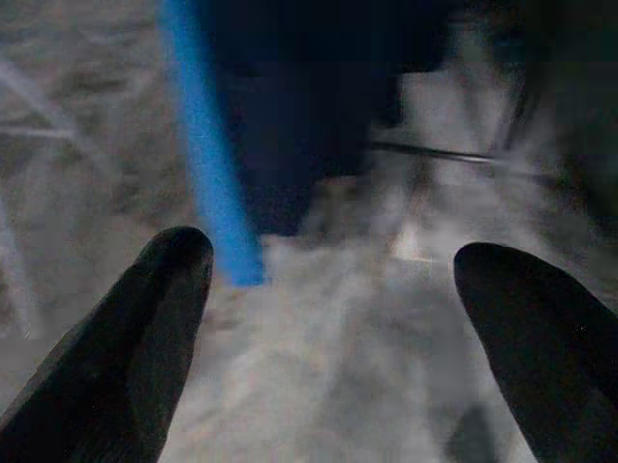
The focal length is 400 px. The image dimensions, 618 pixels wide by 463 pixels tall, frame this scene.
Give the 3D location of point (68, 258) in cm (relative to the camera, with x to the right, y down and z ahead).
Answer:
(-51.4, 6.0, 82.3)

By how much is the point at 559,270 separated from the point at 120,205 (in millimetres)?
952

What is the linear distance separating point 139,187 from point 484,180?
805mm

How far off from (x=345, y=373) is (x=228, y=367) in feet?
0.677

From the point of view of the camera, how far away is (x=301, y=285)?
782mm

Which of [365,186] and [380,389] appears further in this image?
[365,186]

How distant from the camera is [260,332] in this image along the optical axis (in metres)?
0.730

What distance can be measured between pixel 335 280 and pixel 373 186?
10.05 inches

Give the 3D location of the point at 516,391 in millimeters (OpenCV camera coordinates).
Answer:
(40, 31, 76)

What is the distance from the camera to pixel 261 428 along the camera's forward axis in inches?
25.04

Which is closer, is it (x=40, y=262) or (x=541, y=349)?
(x=541, y=349)

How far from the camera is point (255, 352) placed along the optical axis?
709mm

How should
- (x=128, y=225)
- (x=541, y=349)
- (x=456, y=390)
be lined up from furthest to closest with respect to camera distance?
1. (x=128, y=225)
2. (x=456, y=390)
3. (x=541, y=349)

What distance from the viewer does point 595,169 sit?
844 mm

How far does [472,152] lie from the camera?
3.094ft

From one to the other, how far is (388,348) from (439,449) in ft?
0.568

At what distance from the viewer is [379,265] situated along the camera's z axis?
79.9 cm

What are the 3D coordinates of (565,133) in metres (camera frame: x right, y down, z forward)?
(0.627, -0.240, 0.963)

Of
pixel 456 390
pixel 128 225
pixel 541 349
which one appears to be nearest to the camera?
pixel 541 349

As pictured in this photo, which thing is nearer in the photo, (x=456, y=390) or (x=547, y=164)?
(x=456, y=390)

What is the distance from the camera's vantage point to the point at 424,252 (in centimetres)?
81.0

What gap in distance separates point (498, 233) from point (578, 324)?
0.838 meters

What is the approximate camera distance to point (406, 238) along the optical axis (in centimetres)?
82.9
